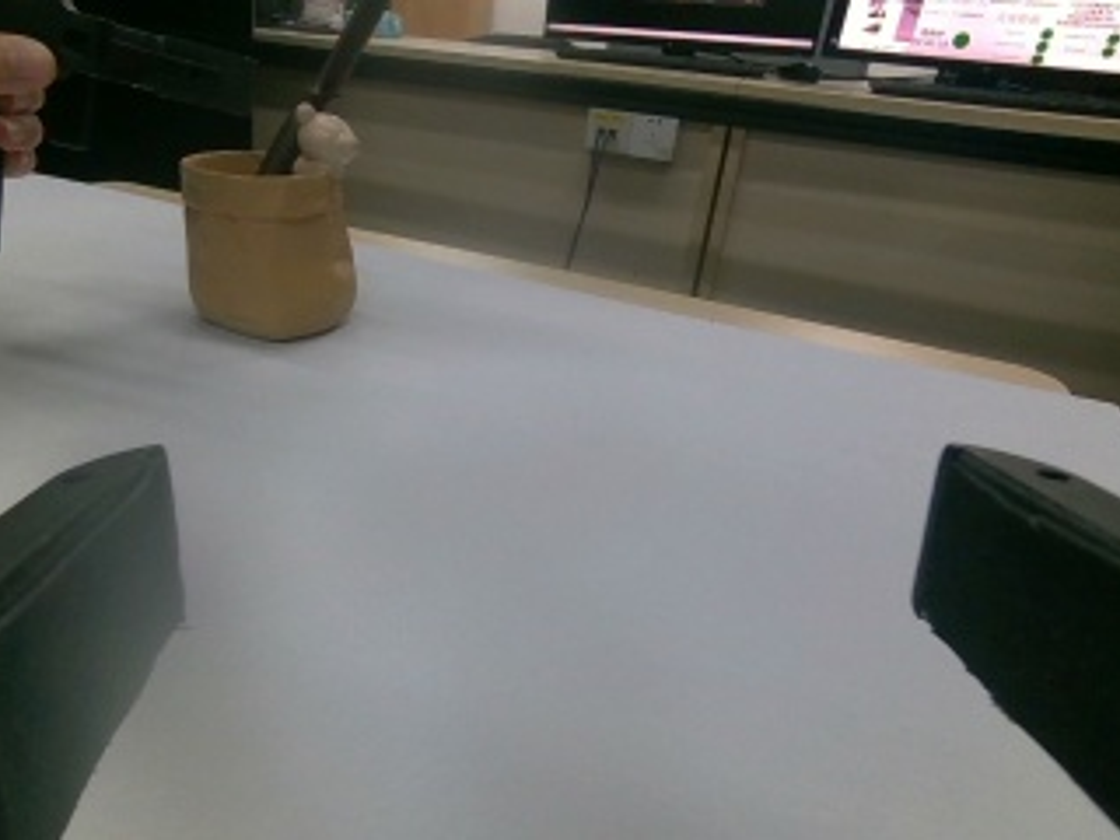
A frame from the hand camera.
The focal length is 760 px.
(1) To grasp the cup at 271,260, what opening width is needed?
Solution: 7.5 centimetres
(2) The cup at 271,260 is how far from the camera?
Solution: 35.2 centimetres
